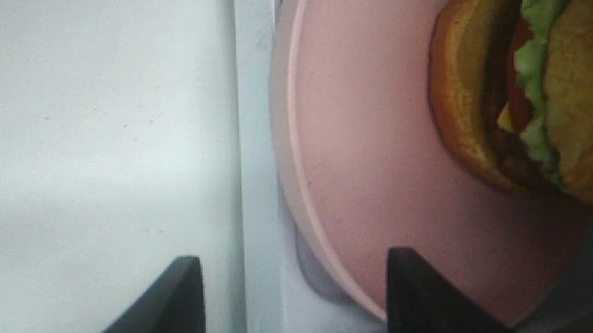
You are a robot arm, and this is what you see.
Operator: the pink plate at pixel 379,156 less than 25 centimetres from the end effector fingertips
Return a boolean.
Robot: True
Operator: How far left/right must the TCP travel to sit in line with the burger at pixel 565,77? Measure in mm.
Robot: Right by 94 millimetres.
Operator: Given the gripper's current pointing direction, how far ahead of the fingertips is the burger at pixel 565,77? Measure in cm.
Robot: 8.0 centimetres.
